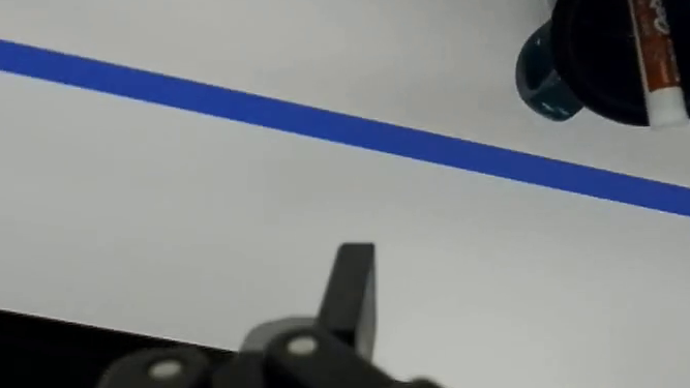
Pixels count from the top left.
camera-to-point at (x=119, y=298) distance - 64.6 centimetres
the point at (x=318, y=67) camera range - 48.3 centimetres
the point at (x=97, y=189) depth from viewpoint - 57.3 centimetres
